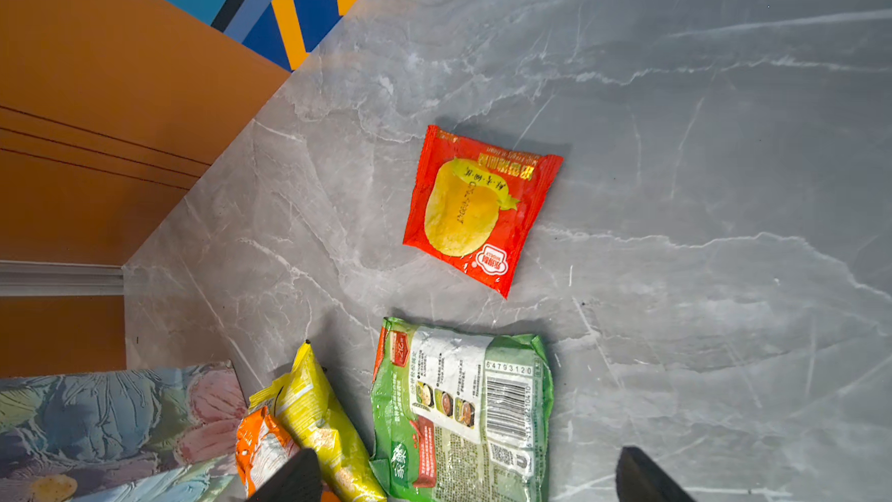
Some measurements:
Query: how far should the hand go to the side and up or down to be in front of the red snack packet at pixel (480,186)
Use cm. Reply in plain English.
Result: Slide 0.6 centimetres right and 3.6 centimetres up.
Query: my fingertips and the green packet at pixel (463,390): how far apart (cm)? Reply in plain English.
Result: 12.6 centimetres from the fingertips.
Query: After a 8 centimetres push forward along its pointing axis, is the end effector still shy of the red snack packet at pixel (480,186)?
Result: yes
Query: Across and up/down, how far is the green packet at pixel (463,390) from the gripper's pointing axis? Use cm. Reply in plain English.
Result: The sideways and vertical offset from the gripper's axis to the green packet at pixel (463,390) is 0.4 centimetres left and 7.3 centimetres down.
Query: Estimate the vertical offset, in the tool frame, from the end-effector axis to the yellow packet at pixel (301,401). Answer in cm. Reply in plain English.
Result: The gripper's vertical error to the yellow packet at pixel (301,401), expressed in its own frame, is 11.7 centimetres down.
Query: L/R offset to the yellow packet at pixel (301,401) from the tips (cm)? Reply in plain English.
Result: For the yellow packet at pixel (301,401): 13.4 centimetres left.
